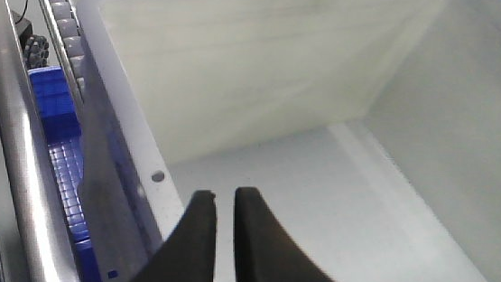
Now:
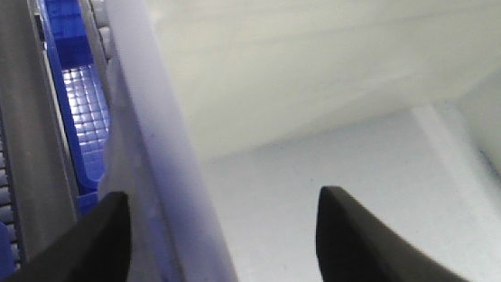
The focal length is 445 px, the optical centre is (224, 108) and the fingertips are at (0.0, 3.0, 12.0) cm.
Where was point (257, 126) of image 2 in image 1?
[199, 130]
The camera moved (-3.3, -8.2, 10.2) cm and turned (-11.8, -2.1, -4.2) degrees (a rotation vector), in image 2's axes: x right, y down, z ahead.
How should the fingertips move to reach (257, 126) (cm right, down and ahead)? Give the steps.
In image 1: (199, 130)
Lens distortion: small
With the camera's turn undone = (199, 130) rotated by (11.8, 2.1, 4.2) degrees = (217, 37)
Parallax in y = 37 - 126 = -89 px
Pixels from centre = 37 - 108 = -71 px
Depth = (focal length × move down - pixels from centre × move ahead) / parallax = (445 × (-8.2) - (-71) × 10.2) / (-89) = (-3649 - (-724.2)) / (-89) = -2924.8 / (-89) = 32.9 cm
Right of the camera = (x - centre x) × depth / focal length = (257 - 224) × 32.9 / 445 = 2.4 cm
Down from the camera = (y - centre y) × depth / focal length = (126 - 108) × 32.9 / 445 = 1.3 cm
From the fingertips = (right, down, depth) - fingertips = (2.4, 1.3, 32.9) - (0.0, 3.0, 12.0) = (2.4, -1.7, 20.9) cm
Would the fingertips close on that exact spot? no
